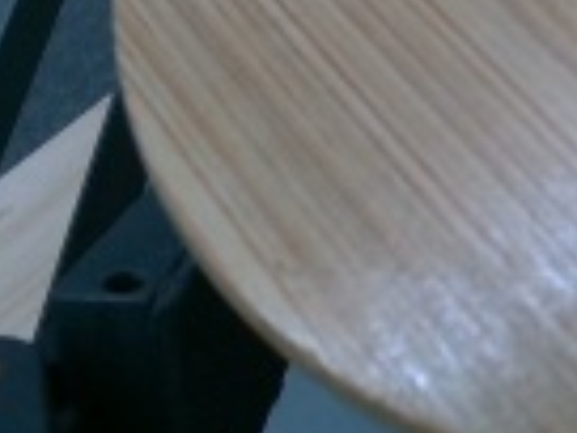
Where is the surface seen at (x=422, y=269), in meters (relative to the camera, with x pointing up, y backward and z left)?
(-0.003, -0.053, -0.008)

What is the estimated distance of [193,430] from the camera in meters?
0.079

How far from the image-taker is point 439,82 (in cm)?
5.8

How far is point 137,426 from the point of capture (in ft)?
0.256

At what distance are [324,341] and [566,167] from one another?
0.017 meters

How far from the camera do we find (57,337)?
0.255 feet

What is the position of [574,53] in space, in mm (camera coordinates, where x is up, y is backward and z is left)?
(10, -56, -18)

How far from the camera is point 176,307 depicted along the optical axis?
0.246ft

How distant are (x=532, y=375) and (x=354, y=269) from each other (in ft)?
0.039

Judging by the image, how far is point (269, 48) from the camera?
0.062 metres

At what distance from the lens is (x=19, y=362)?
2.98 inches

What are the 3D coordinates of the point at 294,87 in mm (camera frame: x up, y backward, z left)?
(8, -60, -1)

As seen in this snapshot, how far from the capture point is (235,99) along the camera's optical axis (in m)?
0.061

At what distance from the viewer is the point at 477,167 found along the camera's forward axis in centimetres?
5.5

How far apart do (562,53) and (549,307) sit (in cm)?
1.7
